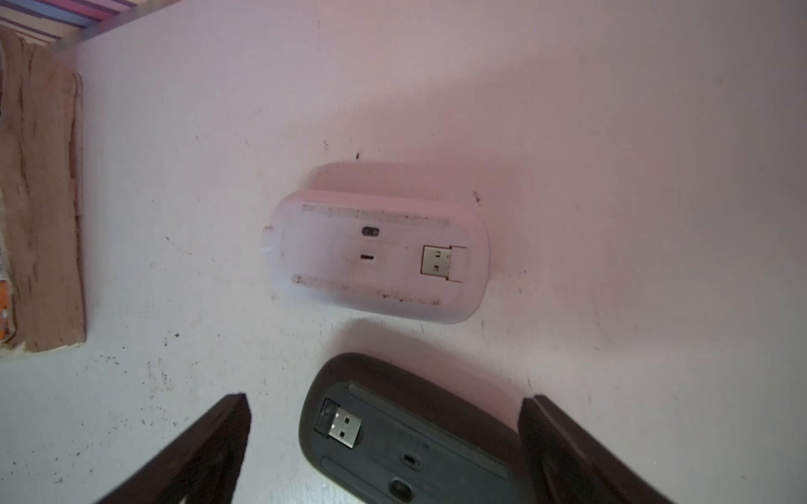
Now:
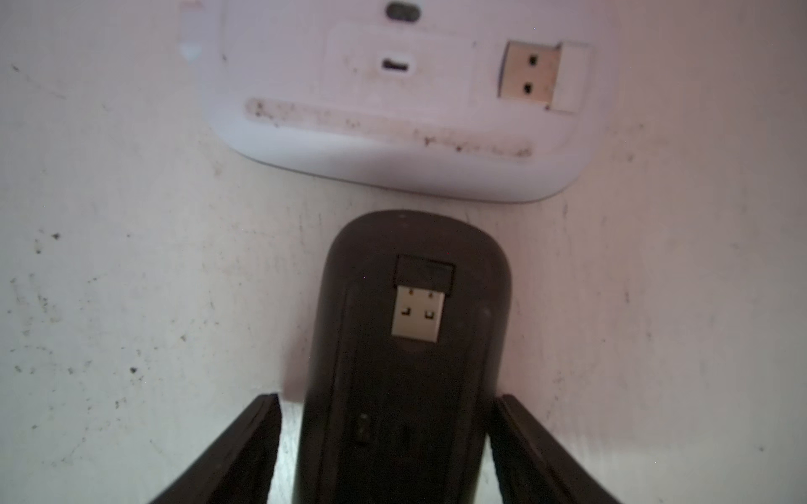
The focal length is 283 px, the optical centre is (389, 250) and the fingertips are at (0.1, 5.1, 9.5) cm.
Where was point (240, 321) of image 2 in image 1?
[281, 393]
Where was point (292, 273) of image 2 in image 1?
[314, 361]
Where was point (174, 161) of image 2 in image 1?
[248, 291]
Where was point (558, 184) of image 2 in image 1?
[463, 316]
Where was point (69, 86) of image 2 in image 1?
[195, 248]
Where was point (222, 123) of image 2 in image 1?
[279, 283]
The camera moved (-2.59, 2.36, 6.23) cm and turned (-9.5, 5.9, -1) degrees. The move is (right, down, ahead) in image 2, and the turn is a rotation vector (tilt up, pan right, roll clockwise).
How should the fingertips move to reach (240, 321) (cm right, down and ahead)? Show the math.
Match in image 1: (281, 393)
Lens distortion: small, but non-square pixels can throw off triangulation
Depth by eye: about 10.3 cm
Right of the camera: about -5.4 cm
Down from the camera: about 2.4 cm
From the fingertips = (right, down, depth) - fingertips = (-5.4, 2.4, 10.3) - (0.1, 5.1, 9.5) = (-5.5, -2.7, 0.8) cm
Between the fingers? no
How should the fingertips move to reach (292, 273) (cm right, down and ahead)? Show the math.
Match in image 1: (314, 361)
Lens distortion: small, but non-square pixels can throw off triangulation
Depth by eye: about 9.9 cm
Right of the camera = (x - centre x) * depth / focal length = (292 - 389) * 9.9 / 283 = -3.4 cm
Down from the camera = (y - centre y) * depth / focal length = (273 - 250) * 9.9 / 283 = 0.8 cm
From the fingertips = (right, down, depth) - fingertips = (-3.4, 0.8, 9.9) - (0.1, 5.1, 9.5) = (-3.5, -4.3, 0.4) cm
Between the fingers? no
